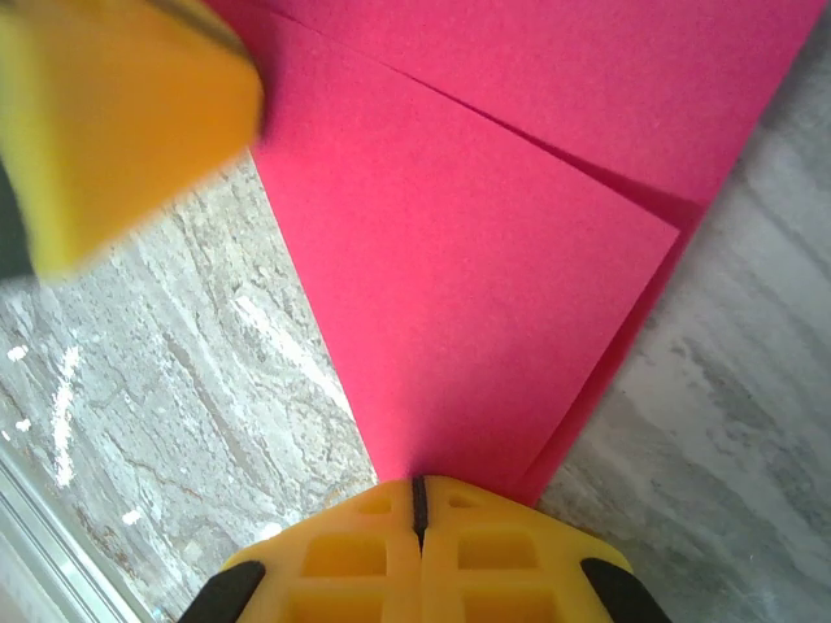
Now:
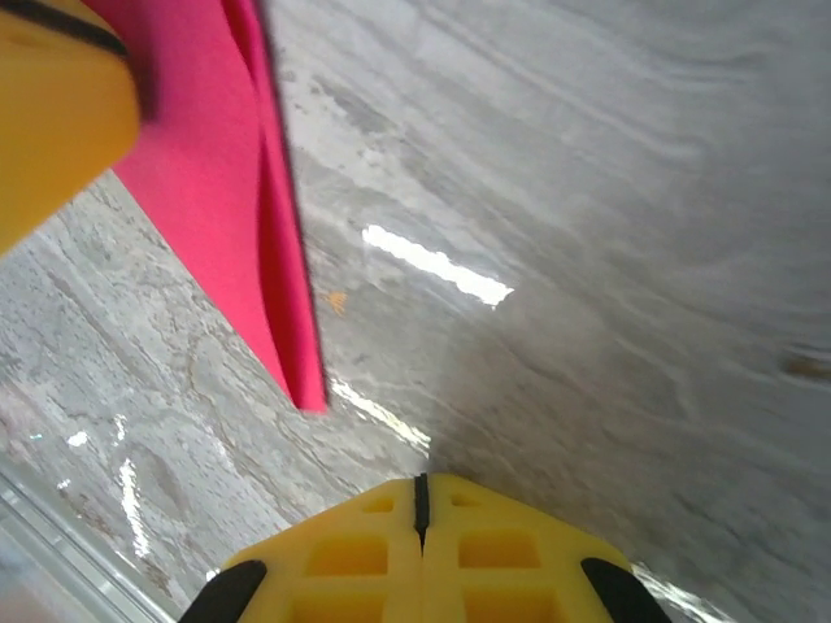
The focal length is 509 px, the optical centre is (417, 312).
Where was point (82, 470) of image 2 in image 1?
[120, 509]
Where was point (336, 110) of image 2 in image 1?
[700, 383]
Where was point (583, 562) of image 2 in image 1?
on the gripper
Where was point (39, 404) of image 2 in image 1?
[89, 432]
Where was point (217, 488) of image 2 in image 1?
hidden
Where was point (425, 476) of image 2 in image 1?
on the gripper
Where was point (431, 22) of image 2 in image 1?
out of view
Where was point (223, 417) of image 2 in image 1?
hidden
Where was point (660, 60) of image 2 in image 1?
out of view
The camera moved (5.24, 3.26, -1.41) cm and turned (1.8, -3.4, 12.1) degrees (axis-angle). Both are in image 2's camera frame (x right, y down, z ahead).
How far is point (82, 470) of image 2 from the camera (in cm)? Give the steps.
Same point in image 1: (120, 509)
Lens distortion: small
Corrected for the turn = (120, 509) rotated by (-1.8, 3.4, -12.1) degrees = (203, 576)
Parallax in x = 203 − 82 = 121 px
Pixels from centre = 203 − 417 = -214 px
Depth = (focal length × move right − pixels from centre × move ahead) / parallax = (509 × 5.24 − (-214) × (-1.41)) / 121 = (2667.16 − 301.74) / 121 = 2365.42 / 121 = 19.5 cm
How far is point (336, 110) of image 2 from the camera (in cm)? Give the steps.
Same point in image 1: (700, 383)
Lens distortion: small
Corrected for the turn = (700, 383) rotated by (-1.8, 3.4, -12.1) degrees = (753, 335)
Parallax in x = 753 − 336 = 417 px
Pixels from centre = 753 − 417 = 336 px
Depth = (focal length × move right − pixels from centre × move ahead) / parallax = (509 × 5.24 − 336 × (-1.41)) / 417 = (2667.16 − (-473.76)) / 417 = 3140.92 / 417 = 7.5 cm
